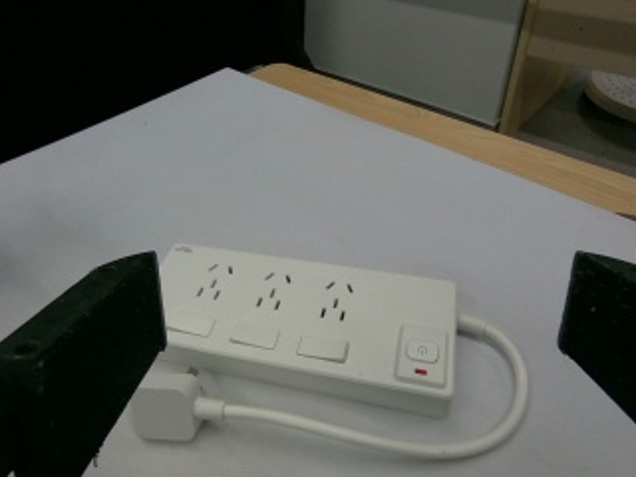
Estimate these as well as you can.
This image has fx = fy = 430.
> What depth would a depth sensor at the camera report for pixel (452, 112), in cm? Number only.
151.2
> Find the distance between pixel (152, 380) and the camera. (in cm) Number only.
23.9
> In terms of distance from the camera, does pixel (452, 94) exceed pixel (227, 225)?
yes
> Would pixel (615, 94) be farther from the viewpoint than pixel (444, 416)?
yes
